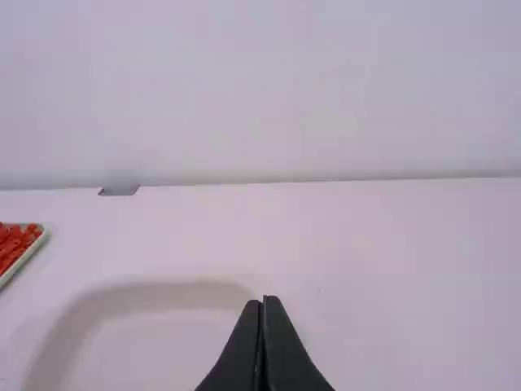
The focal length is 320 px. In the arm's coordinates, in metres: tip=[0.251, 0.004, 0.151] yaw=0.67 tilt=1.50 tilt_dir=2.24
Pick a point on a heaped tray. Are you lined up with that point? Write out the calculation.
Heaped tray: at (8, 273)
Where the gripper would land if it went straight down: below the image
Error right in the image ≈ -0.304 m
Error up in the image ≈ 0.213 m
Image right, in the arm's axes = (cos(yaw), sin(yaw)) = (cos(0.67), sin(0.67)) = (0.784, 0.621)
Image up, in the arm's axes = (-sin(yaw), cos(yaw)) = (-0.621, 0.784)
Move = error right × image right + error up × image up = -0.304 × (0.784, 0.621) + 0.213 × (-0.621, 0.784) = (-0.371, -0.022) m
New position = tip + move = (0.251, 0.004) + (-0.371, -0.022) = (-0.120, -0.018) m
Distance to move = √((-0.371)² + (-0.022)²) = 0.372 m
Lined up (within 0.02 m)? 0.372 ≥ 0.02, so no
